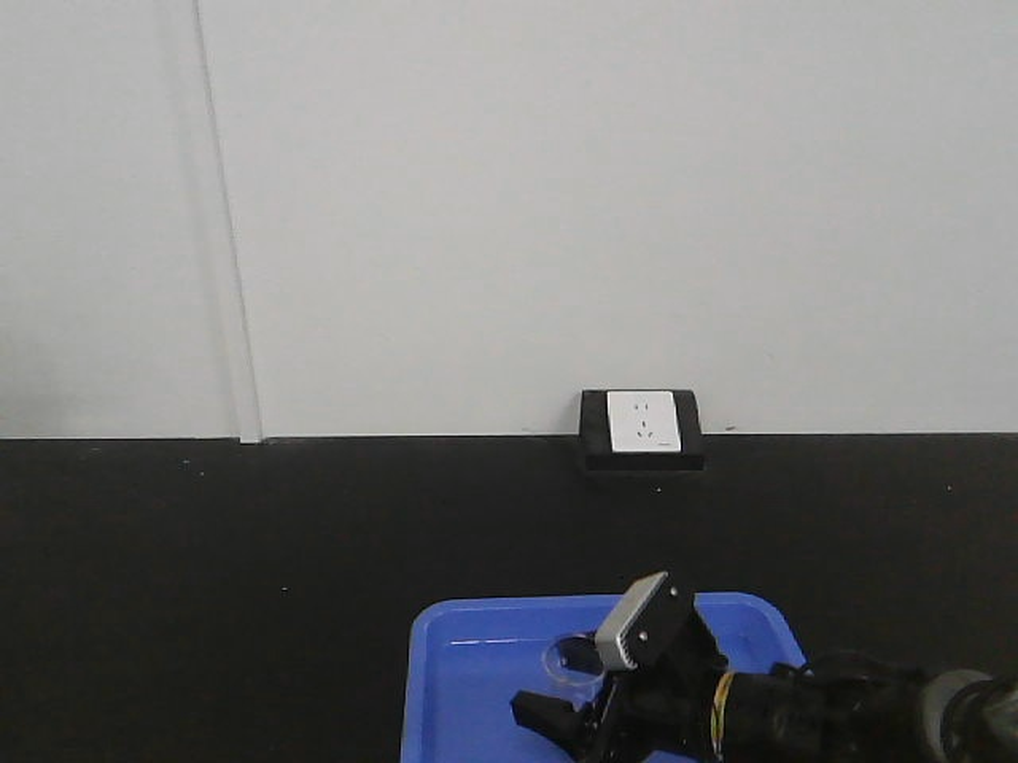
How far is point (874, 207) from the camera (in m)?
0.94
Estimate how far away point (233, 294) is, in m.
0.95
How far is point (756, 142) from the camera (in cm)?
90.2
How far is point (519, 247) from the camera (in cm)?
94.4
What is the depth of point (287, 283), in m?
0.95
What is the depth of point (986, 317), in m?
0.99
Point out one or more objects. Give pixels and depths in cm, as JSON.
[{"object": "black socket mounting box", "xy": [622, 431], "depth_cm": 96.9}]
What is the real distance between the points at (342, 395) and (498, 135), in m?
0.38
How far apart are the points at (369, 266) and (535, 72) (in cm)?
29.5
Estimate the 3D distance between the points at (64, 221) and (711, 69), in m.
0.77
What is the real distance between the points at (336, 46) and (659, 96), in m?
0.36
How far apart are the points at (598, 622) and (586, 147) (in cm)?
52.1
